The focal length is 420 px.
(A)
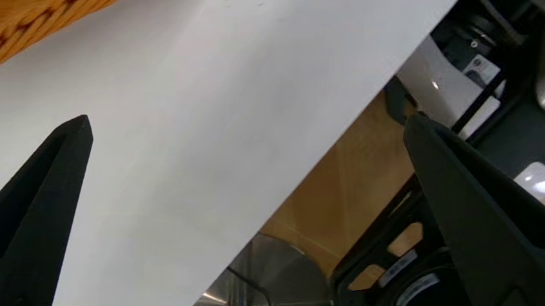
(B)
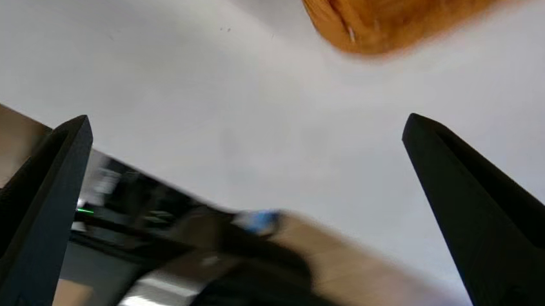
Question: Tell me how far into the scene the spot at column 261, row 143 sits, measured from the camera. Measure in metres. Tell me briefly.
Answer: Roughly 0.296 m from the viewpoint.

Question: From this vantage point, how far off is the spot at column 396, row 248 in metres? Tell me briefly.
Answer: Maybe 0.391 m.

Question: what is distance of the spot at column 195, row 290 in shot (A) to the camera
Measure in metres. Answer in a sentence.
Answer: I'd estimate 0.349 m.

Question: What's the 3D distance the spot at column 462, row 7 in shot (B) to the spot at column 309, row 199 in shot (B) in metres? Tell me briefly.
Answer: roughly 0.187 m

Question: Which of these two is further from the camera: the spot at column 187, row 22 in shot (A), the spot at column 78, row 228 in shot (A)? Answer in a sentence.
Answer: The spot at column 78, row 228 in shot (A) is farther.

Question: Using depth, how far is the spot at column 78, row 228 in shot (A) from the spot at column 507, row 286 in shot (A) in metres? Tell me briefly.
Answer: 0.305 m or so.

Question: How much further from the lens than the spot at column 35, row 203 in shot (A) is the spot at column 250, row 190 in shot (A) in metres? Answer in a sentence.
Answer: It's 0.229 m deeper.

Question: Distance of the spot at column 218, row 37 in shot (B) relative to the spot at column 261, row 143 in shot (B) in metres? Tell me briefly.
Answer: Looks like 0.082 m.

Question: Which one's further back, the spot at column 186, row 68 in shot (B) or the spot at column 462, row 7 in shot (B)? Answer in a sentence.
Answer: The spot at column 186, row 68 in shot (B) is further.

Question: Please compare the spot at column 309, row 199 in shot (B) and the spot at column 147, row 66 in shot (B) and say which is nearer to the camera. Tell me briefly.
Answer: The spot at column 147, row 66 in shot (B).

